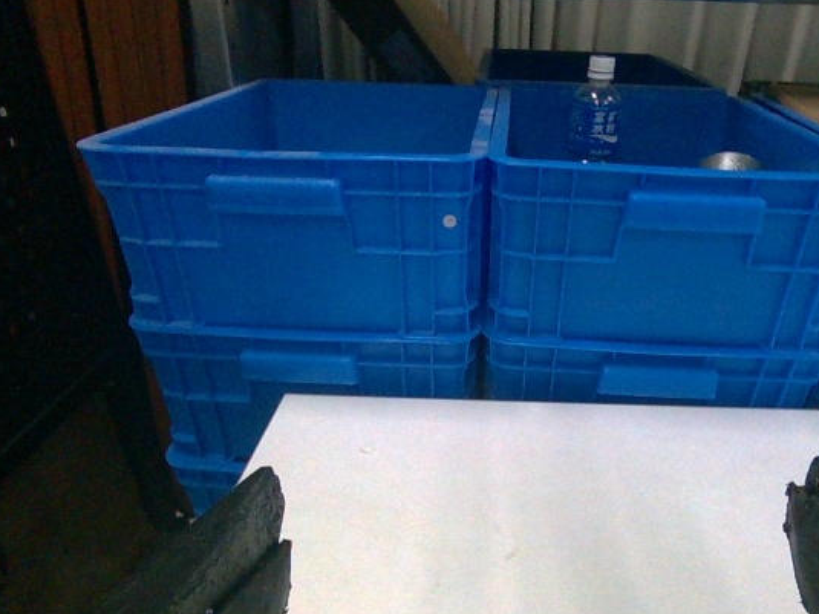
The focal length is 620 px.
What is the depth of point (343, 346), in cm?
54.6
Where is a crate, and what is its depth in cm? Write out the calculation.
Location: (288, 205)
Endpoints: (107, 196), (481, 213)
Apparent span = √((481 - 107)² + (213 - 196)²) = 374 px
Actual span ≈ 29.6 cm
Distance from the camera = focal length · actual span / apparent span = 620 · 29.6 / 374 = 49.1 cm
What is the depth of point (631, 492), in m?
0.465
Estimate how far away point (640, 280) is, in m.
0.514
